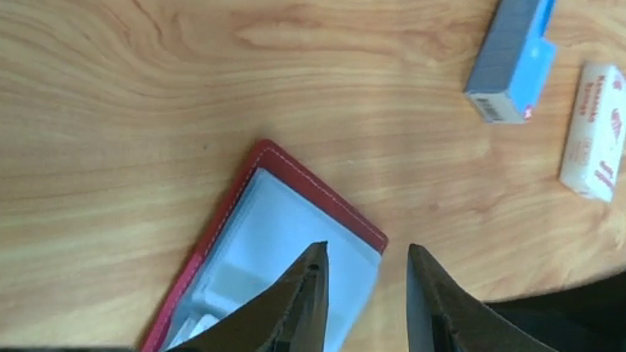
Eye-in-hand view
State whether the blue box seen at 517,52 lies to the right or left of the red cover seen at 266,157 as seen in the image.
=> right
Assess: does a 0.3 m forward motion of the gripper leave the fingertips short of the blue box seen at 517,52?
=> no
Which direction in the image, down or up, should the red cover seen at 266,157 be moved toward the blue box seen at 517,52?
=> up
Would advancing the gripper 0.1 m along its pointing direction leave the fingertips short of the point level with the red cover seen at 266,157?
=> no
